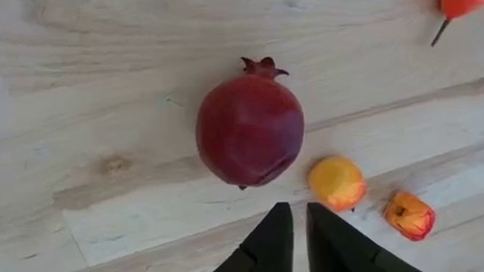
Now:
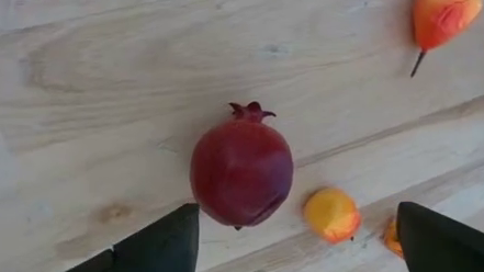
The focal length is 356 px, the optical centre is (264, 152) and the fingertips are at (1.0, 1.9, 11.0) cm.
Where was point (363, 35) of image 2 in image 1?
out of view
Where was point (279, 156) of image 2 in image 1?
[291, 116]
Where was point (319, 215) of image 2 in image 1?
[325, 182]
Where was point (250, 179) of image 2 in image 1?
[260, 137]
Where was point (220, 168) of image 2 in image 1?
[228, 124]
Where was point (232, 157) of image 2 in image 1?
[242, 113]
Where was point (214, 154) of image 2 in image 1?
[223, 109]
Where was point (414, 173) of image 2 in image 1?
[423, 148]
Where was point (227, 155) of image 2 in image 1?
[237, 111]
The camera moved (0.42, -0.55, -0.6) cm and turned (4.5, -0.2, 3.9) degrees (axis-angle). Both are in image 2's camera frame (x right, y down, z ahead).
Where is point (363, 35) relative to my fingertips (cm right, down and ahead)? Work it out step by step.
Same point in image 1: out of view, so can't triangulate
Depth ≈ 18.4 cm
Right of the camera = (x - centre x) × depth / focal length = (363 - 264) × 18.4 / 356 = 5.1 cm
Down from the camera = (y - centre y) × depth / focal length = (35 - 152) × 18.4 / 356 = -6.0 cm
From the fingertips = (right, down, depth) - fingertips = (5.1, -6.0, 18.4) - (1.0, 1.9, 11.0) = (4.1, -7.9, 7.4) cm
Between the fingers? no
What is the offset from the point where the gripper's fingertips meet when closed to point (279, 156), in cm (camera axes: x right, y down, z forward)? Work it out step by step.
Same point in image 1: (291, 116)
Lens distortion: small
With the camera's turn undone = (291, 116) rotated by (-4.5, 0.2, -3.9) degrees = (291, 142)
Parallax in y = 142 - 156 = -14 px
Pixels from centre = 142 - 152 = -10 px
Depth = (focal length × move down - pixels from centre × move ahead) / parallax = (356 × (-0.55) - (-10) × (-0.6)) / (-14) = (-195.8 - 6) / (-14) = -201.8 / (-14) = 14.4 cm
Right of the camera = (x - centre x) × depth / focal length = (279 - 264) × 14.4 / 356 = 0.6 cm
Down from the camera = (y - centre y) × depth / focal length = (156 - 152) × 14.4 / 356 = 0.2 cm
From the fingertips = (right, down, depth) - fingertips = (0.6, 0.2, 14.4) - (1.0, 1.9, 11.0) = (-0.4, -1.7, 3.4) cm
Between the fingers? no
